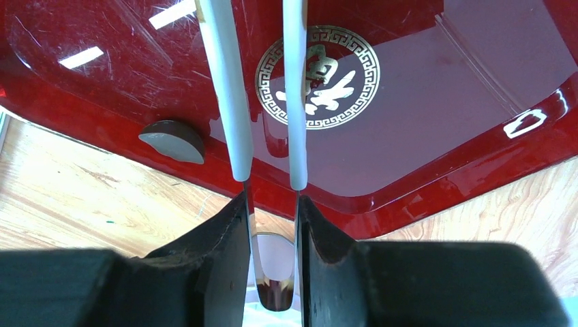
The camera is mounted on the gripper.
**Question:** Estimate depth: the spot at x=472, y=70. (in centimetres) Roughly is fine. Digits only.
**Answer:** 13

**Question:** Camera distance of the spot at x=79, y=257? (in centimetres) Roughly is fine. Digits only.
**Answer:** 3

**Question:** camera to the spot at x=310, y=120 distance pls
(in centimetres) Roughly is fine. Digits only.
**Answer:** 15

**Question:** Roughly how far is the spot at x=258, y=31 from the spot at x=484, y=43 in the actual scene? (in centimetres) Roughly is fine. Digits only.
**Answer:** 9

**Question:** Between the spot at x=310, y=120 and the spot at x=472, y=70, how far is it? (in centimetres) Roughly is fine. Digits only.
**Answer:** 7

**Question:** Estimate the camera's range to the spot at x=258, y=31. (in centimetres) Roughly is fine. Digits only.
**Answer:** 11

**Question:** Is the spot at x=484, y=43 or the spot at x=559, y=186 the nearer one?
**Answer:** spot at x=484, y=43

